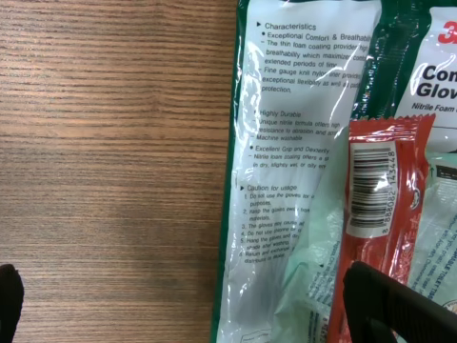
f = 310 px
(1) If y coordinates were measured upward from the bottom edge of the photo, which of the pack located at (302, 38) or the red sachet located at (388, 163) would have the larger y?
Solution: the pack
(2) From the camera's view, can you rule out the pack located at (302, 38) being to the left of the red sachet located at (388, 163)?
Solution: no
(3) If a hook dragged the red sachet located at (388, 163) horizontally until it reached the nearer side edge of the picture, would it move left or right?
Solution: right
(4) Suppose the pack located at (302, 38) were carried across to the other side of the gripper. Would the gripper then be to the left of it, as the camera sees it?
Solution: no
